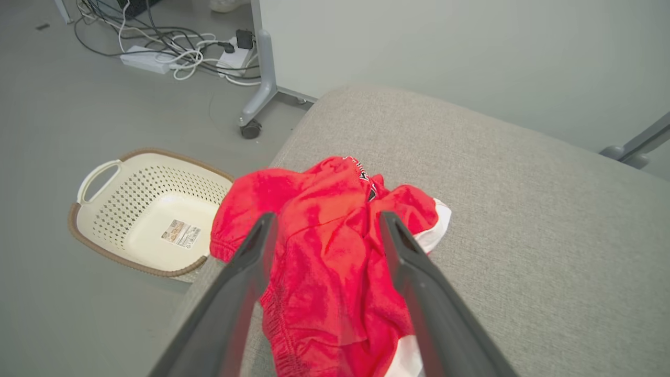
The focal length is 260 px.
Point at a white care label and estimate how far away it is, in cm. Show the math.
Location: (182, 233)
Edges: (167, 228), (196, 240)
Apparent span = √((196 − 167)² + (240 − 228)²) = 31 px
Physical span ≈ 7.6 cm
Depth = focal length × physical span ÷ apparent span = 260 × 7.6 ÷ 31 = 63.7 cm
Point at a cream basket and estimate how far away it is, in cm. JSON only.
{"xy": [143, 220], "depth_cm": 59.7}
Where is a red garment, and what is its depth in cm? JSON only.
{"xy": [336, 314], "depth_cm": 16.7}
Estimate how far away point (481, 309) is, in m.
0.218
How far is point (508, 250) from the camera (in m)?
0.248
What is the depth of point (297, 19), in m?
0.627
